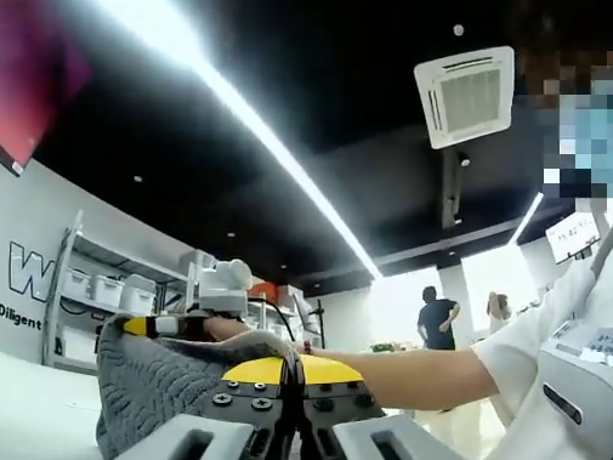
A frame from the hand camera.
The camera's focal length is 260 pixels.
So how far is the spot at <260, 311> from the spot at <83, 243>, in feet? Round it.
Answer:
9 ft
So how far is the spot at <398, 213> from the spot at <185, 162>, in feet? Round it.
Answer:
9 ft
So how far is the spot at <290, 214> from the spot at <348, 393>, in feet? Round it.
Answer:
11 ft
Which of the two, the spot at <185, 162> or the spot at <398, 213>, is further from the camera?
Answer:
the spot at <398, 213>
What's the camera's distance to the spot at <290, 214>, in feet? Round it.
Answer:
11 ft
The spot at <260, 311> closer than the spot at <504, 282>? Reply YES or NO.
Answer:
YES
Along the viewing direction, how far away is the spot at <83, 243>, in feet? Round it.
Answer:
6 ft
